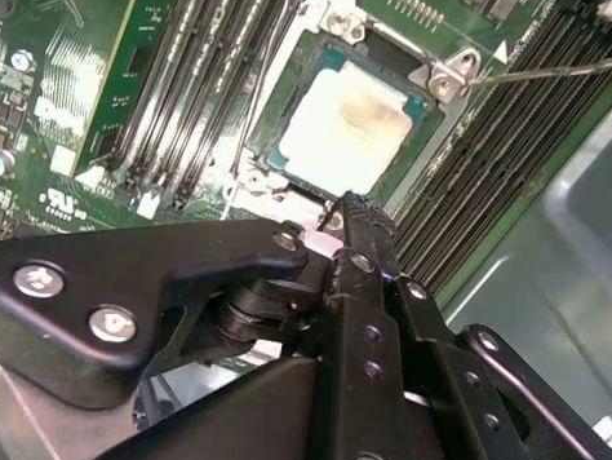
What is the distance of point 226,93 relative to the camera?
0.20 meters

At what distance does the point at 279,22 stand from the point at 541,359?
157 mm

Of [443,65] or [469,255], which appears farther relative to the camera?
[469,255]

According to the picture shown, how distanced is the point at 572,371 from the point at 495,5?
0.13 metres

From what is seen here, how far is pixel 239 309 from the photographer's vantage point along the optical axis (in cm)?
10.7

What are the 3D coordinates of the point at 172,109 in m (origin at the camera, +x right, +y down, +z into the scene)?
(-0.053, -0.047, 0.206)

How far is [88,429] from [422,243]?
0.19 m

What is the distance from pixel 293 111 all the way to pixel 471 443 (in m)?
0.15

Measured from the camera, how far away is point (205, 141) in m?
0.21

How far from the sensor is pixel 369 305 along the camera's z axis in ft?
0.33

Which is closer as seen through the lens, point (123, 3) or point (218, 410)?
point (218, 410)

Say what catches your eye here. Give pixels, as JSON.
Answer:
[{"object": "thin lever", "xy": [555, 70]}]

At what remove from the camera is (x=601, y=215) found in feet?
0.63

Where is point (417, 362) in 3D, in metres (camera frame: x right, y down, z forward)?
(0.022, 0.027, 0.101)

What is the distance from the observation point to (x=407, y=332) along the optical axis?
110 millimetres

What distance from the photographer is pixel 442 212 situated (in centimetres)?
22.8

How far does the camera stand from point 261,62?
0.20m

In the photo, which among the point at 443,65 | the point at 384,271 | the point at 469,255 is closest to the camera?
the point at 384,271
